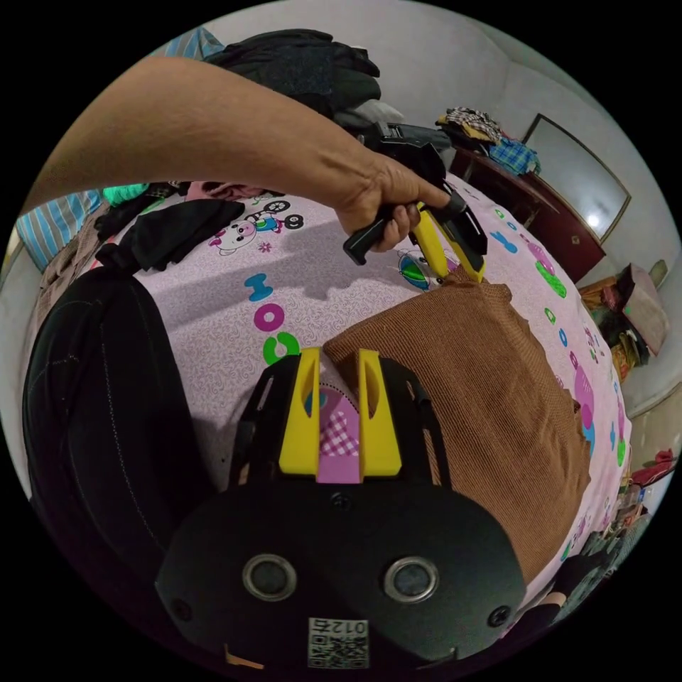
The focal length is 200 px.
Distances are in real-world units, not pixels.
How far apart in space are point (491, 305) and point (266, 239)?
1.297ft

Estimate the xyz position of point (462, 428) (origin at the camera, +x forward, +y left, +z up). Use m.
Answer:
(0.192, -0.139, -0.090)

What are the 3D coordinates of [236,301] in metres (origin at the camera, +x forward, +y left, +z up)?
(0.242, 0.138, 0.063)

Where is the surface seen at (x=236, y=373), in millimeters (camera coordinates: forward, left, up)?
(205, 115, -27)

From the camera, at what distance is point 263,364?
21.2 cm

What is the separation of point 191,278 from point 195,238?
0.346 ft

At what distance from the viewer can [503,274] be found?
0.331 metres

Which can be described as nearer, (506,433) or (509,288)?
(506,433)

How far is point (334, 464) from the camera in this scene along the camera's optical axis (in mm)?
177

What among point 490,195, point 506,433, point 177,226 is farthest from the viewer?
point 490,195

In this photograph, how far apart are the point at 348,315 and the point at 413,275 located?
0.438 feet

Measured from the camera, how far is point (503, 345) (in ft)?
0.812

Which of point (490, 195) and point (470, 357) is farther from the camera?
point (490, 195)

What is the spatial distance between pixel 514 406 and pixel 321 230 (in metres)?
0.410

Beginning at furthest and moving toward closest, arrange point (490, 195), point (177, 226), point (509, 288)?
point (490, 195), point (509, 288), point (177, 226)

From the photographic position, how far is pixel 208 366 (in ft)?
0.669

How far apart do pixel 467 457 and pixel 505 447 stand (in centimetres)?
6.9

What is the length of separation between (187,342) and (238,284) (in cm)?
10.6

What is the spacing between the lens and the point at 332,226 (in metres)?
0.321

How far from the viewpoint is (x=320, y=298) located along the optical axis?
25.4 centimetres

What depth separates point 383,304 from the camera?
260mm

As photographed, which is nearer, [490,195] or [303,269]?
[303,269]

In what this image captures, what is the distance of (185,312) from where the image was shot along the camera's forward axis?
228mm
